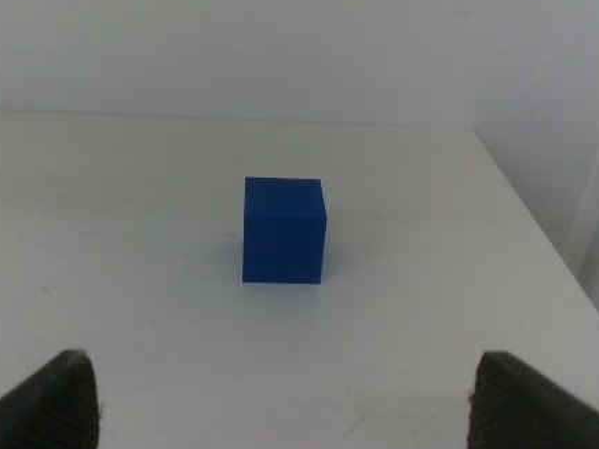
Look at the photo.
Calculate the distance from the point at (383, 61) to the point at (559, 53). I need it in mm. 165 mm
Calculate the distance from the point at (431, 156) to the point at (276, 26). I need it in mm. 192 mm
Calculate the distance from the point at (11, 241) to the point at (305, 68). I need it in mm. 331 mm
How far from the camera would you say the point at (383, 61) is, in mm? 620 mm
